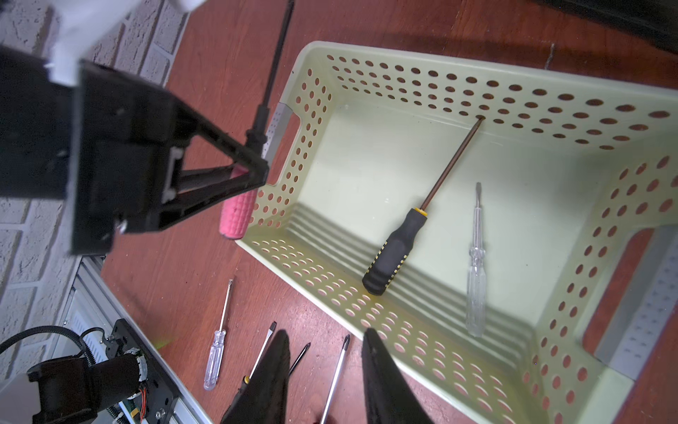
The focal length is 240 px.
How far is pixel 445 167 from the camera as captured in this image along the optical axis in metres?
0.24

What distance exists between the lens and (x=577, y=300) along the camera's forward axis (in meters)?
0.17

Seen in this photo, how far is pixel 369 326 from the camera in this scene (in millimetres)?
192

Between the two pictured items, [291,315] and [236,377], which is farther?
[236,377]

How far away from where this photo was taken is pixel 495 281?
21.7 cm

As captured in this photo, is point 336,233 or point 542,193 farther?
point 336,233

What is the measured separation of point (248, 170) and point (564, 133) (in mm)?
247

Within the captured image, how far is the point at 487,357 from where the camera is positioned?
0.688ft

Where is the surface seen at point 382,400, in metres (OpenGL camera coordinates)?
(0.015, -0.049, -0.065)

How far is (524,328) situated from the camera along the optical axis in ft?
0.67

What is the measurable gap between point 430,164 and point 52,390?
52.2 centimetres

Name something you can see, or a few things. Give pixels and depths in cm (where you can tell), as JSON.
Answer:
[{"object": "black-and-yellow screwdriver", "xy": [388, 256], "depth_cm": 23.5}, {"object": "clear-handled screwdriver", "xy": [476, 271]}]

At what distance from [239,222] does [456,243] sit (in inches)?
7.90

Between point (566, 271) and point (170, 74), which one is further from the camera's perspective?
point (170, 74)

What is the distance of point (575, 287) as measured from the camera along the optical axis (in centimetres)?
17.8

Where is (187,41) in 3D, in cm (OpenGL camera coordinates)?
(-28.1, 31.0, -46.9)

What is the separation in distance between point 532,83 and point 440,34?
0.14 m

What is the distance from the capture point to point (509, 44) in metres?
0.23
